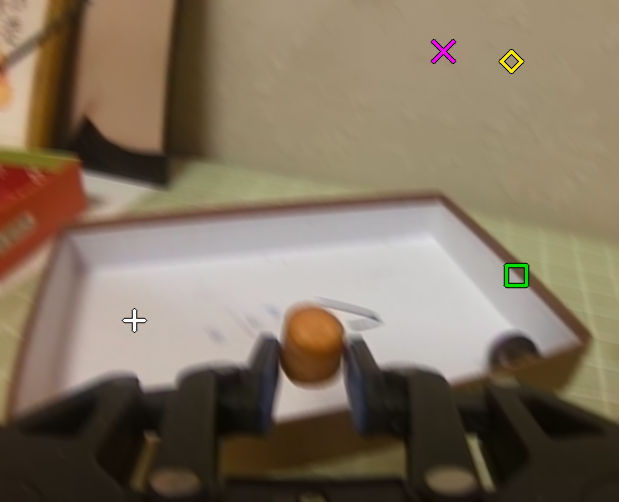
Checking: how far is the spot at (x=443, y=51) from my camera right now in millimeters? approximately 436 millimeters
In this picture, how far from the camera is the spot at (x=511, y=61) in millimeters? approximately 416 millimeters
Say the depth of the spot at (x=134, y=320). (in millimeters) approximately 313 millimeters
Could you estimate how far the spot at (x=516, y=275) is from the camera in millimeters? approximately 319 millimeters
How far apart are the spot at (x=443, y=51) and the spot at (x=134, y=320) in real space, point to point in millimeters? approximately 385 millimeters
